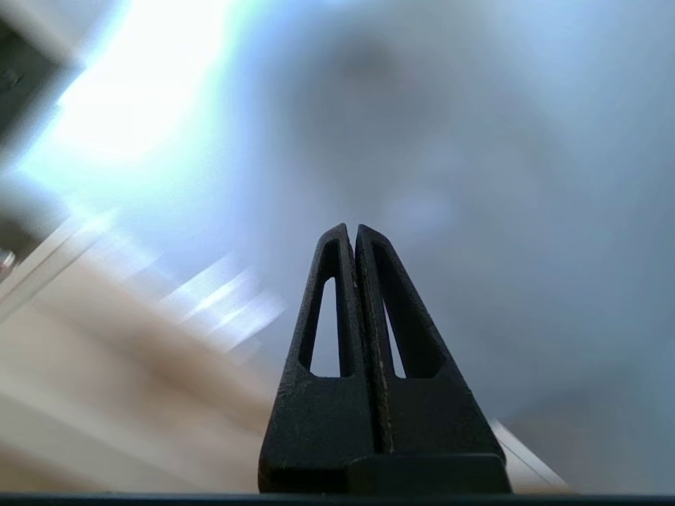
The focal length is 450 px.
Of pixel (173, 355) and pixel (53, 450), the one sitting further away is pixel (53, 450).
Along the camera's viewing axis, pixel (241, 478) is 120.6 centimetres out.
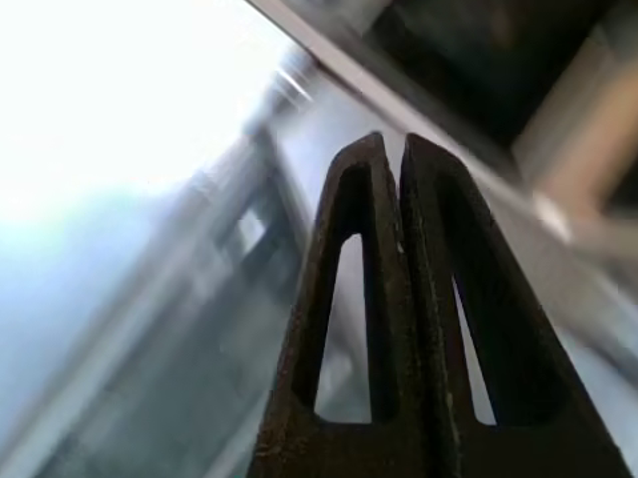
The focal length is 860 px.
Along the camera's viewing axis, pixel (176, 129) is 70.7 centimetres out.
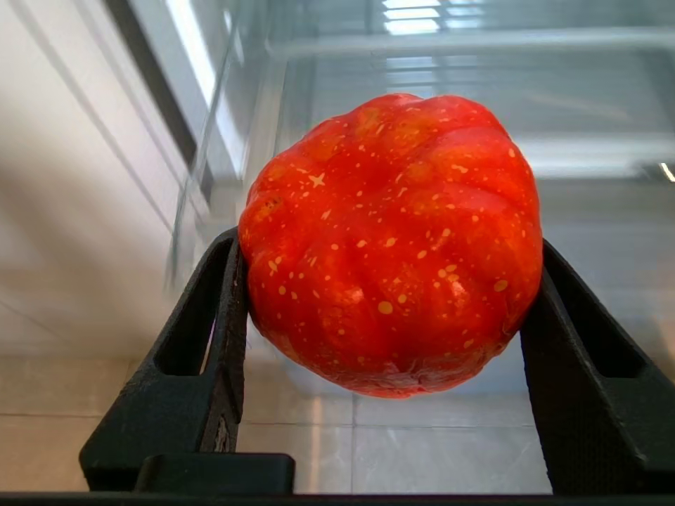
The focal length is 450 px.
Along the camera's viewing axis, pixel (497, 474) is 105.2 centimetres out.
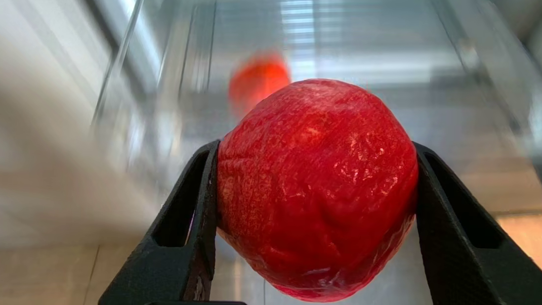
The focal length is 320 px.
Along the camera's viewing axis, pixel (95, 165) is 72.3 centimetres out.
